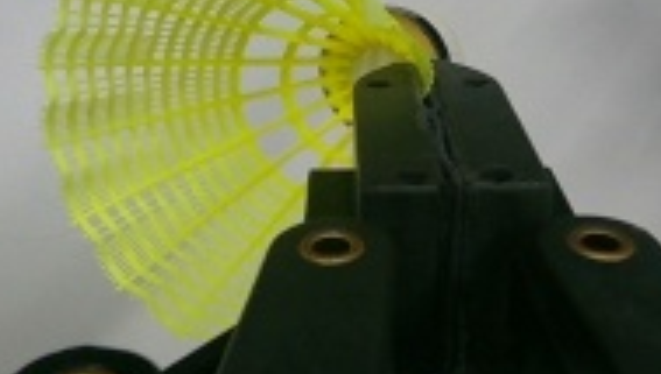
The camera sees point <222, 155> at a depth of 160 millimeters.
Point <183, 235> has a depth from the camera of 155 millimeters.
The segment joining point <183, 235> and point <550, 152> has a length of 191 millimeters.
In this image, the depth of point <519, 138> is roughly 97 millimeters.
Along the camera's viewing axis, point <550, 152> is 303 millimeters out.
